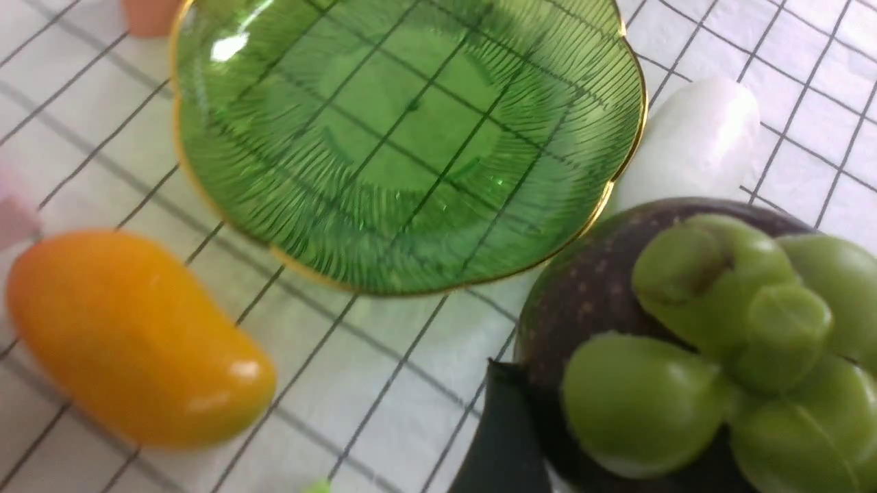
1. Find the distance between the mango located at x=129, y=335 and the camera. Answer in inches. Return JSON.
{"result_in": 10.3}
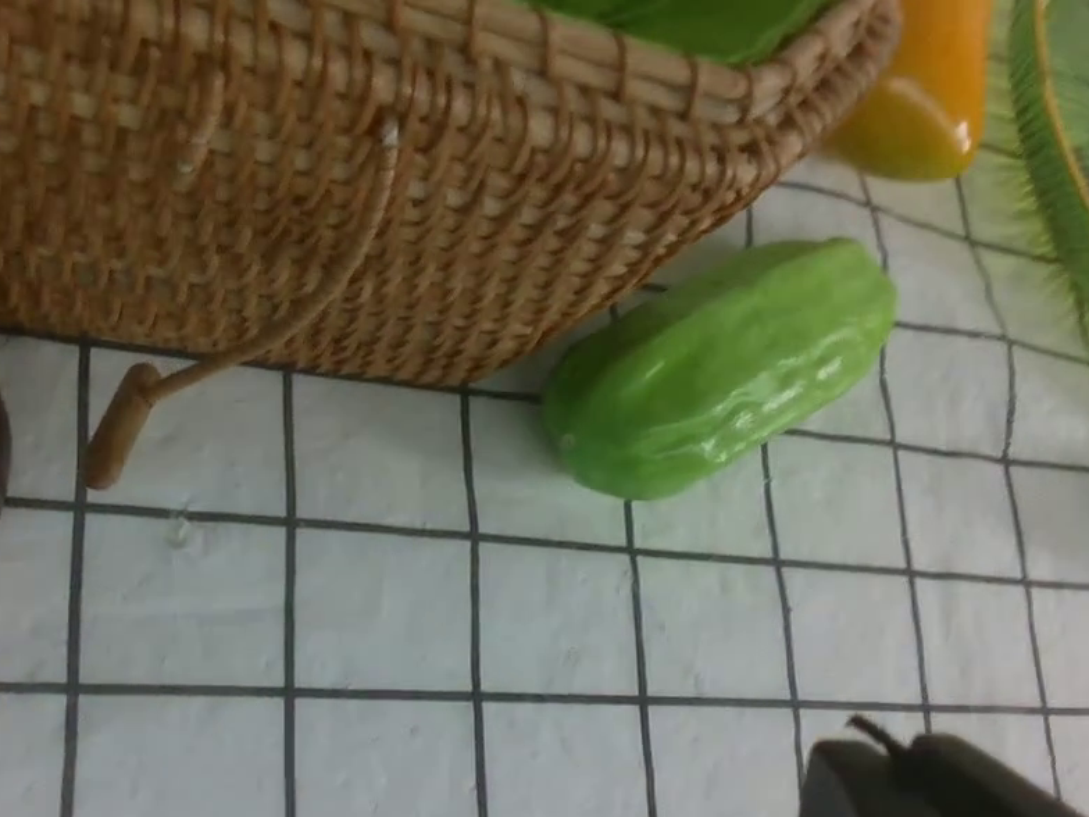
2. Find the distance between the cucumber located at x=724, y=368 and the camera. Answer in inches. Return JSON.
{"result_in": 12.5}
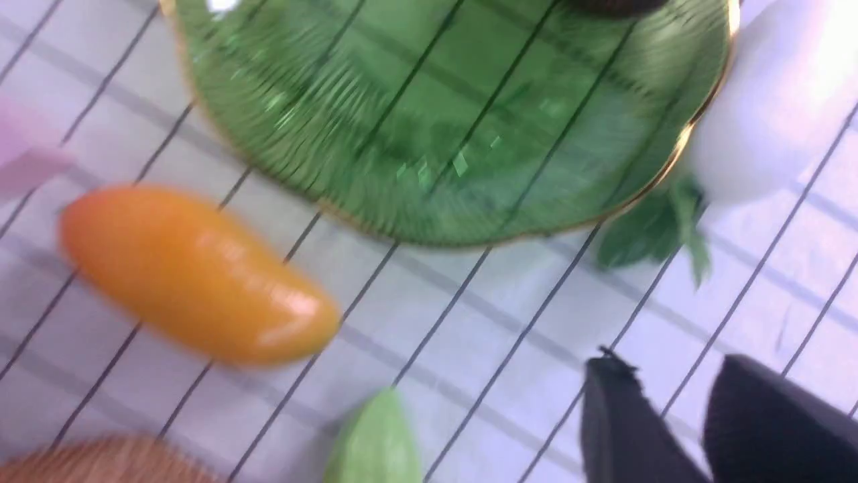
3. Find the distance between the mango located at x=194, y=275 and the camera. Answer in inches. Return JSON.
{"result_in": 10.1}
